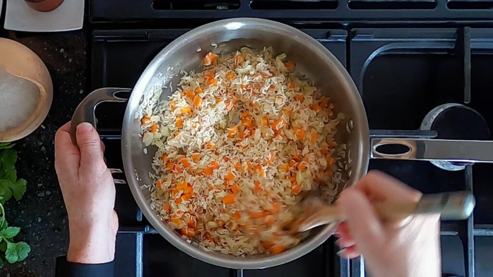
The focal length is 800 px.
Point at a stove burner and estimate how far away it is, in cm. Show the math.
Pixel: (455, 128)
Edges: (441, 105), (473, 162)
Apparent size = √((473 - 441)² + (162 - 105)²) = 65 px
Actual size ≈ 7.9 cm
Depth = focal length · actual size / apparent size = 800 · 7.9 / 65 = 97.2 cm
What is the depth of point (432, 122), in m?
0.970
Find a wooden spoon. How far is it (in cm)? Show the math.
Pixel: (392, 210)
Edges: (297, 220), (474, 203)
Apparent size = √((474 - 297)² + (220 - 203)²) = 178 px
Actual size ≈ 16.8 cm
Depth = focal length · actual size / apparent size = 800 · 16.8 / 178 = 75.5 cm
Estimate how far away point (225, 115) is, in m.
0.964
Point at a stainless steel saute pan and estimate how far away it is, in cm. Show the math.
Pixel: (305, 65)
Edges: (80, 104), (488, 142)
Apparent size = √((488 - 80)² + (142 - 104)²) = 410 px
Actual size ≈ 48.1 cm
Depth = focal length · actual size / apparent size = 800 · 48.1 / 410 = 93.9 cm
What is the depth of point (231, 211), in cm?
94.0
